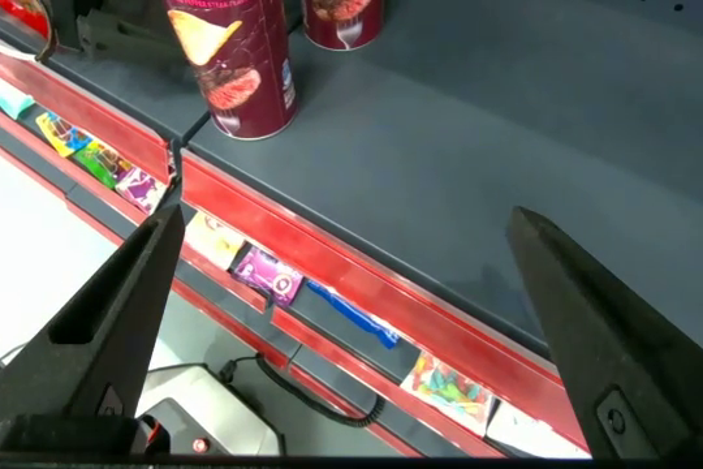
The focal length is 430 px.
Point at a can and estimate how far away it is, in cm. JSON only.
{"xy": [229, 30], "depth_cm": 22.5}
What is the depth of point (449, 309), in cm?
24.9
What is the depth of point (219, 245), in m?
0.733
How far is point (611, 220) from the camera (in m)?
0.267
